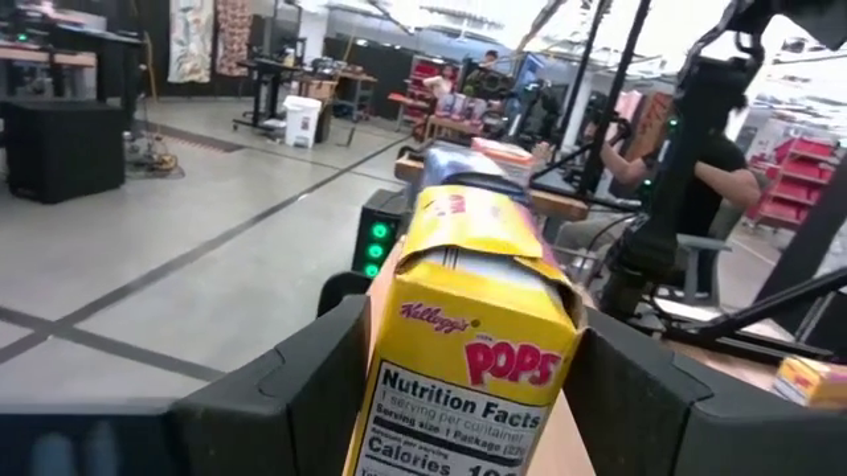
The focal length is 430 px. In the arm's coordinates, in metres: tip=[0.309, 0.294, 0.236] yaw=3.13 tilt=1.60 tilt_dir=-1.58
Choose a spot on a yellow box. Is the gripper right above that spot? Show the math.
Yellow box: at (478, 339)
Spot straight below the gripper: (465, 316)
Gap right in the picture: about -0.001 m
Gap up in the picture: about -0.025 m
Picture right, in the arm's axes = (cos(yaw), sin(yaw)) = (cos(3.13), sin(3.13)) = (-1.000, 0.012)
Picture up, in the arm's axes = (-sin(yaw), cos(yaw)) = (-0.012, -1.000)
Move = gap right * picture right + gap up * picture up = -0.001 * (-1.000, 0.012) + (-0.025) * (-0.012, -1.000) = (0.001, 0.025) m
Goal = tip + move = (0.309, 0.294) + (0.001, 0.025) = (0.310, 0.319) m
Distance to move = sqrt(0.001^2 + 0.025^2) = 0.025 m
Lined up (within 0.02 m)? 0.025 >= 0.02, so no
